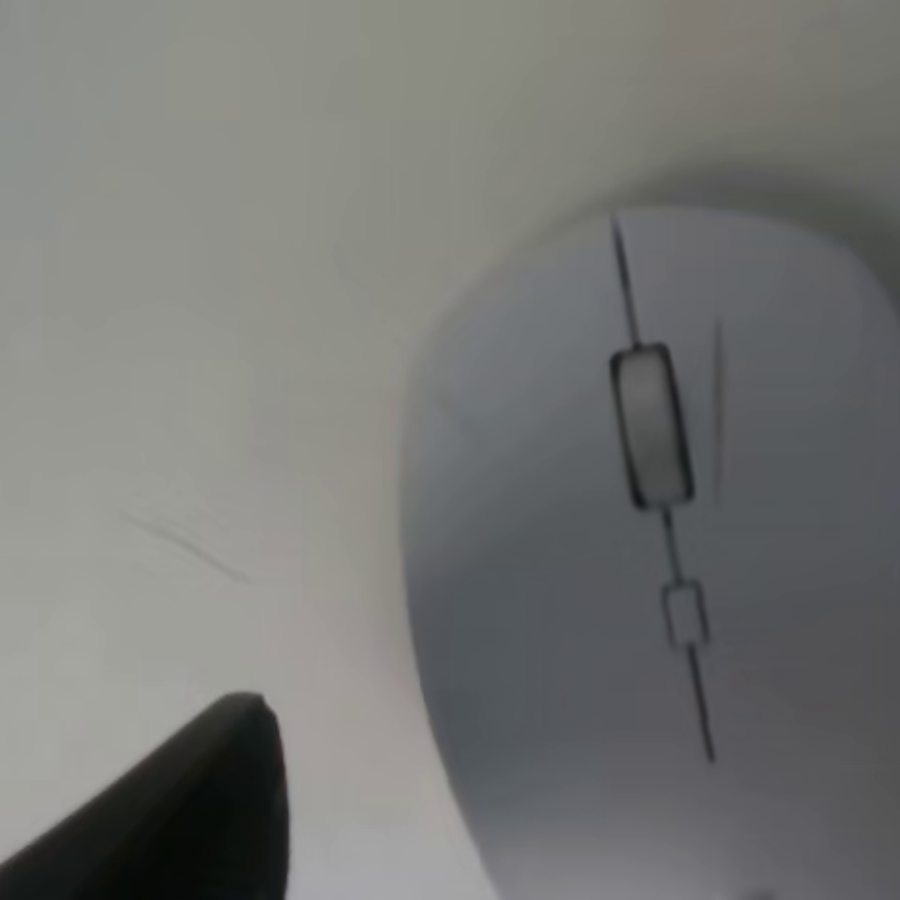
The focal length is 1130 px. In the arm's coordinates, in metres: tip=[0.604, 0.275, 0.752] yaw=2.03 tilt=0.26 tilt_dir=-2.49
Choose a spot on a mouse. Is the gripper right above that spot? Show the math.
Mouse: at (687, 563)
Spot straight below the gripper: (641, 734)
Gap right in the picture ≈ 0.005 m
Gap up in the picture ≈ 0.020 m
Picture right, in the arm's axes = (cos(yaw), sin(yaw)) = (cos(2.03), sin(2.03)) = (-0.443, 0.896)
Picture up, in the arm's axes = (-sin(yaw), cos(yaw)) = (-0.896, -0.443)
Move = gap right × picture right + gap up × picture up = 0.005 × (-0.443, 0.896) + 0.020 × (-0.896, -0.443) = (-0.020, -0.004) m
New position = tip + move = (0.604, 0.275) + (-0.020, -0.004) = (0.584, 0.271) m
Distance to move = √((-0.020)² + (-0.004)²) = 0.02040 m
Lined up (within 0.02 m)? 0.02040 ≥ 0.02, so no
